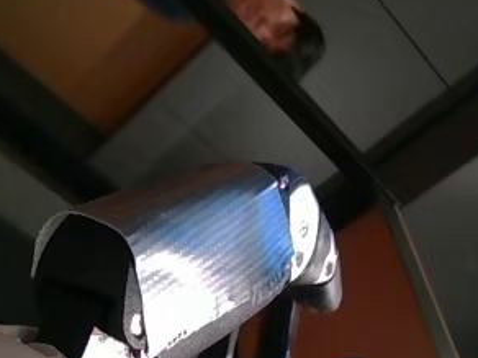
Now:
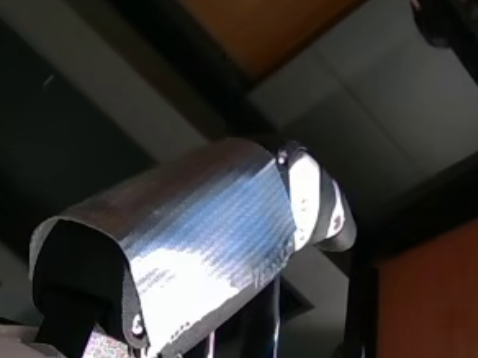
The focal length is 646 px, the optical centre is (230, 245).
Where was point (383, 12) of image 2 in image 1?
[220, 59]
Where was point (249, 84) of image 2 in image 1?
[99, 139]
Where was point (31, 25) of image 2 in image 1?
out of view
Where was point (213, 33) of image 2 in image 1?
[57, 92]
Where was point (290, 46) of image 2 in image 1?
[136, 99]
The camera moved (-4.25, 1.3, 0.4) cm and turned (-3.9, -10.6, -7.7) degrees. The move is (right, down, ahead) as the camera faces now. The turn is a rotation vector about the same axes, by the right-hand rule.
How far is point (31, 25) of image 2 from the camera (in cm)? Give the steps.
Same point in image 1: out of view, so can't triangulate
Depth by eye: about 219.3 cm
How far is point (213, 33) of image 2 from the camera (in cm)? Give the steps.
Same point in image 1: (57, 92)
Lens distortion: small
With the camera's turn undone = (57, 92) rotated by (3.9, 10.6, 7.7) degrees = (202, 36)
Shift in x = 202 - 213 = -11 px
Pixels from centre = 202 - 230 = -28 px
Depth = (focal length * move right - pixels from centre * move ahead) / shift = (646 * (-4.25) - (-28) * 0.4) / (-11) = (-2745.5 - (-11.2)) / (-11) = -2734.3 / (-11) = 248.6 cm
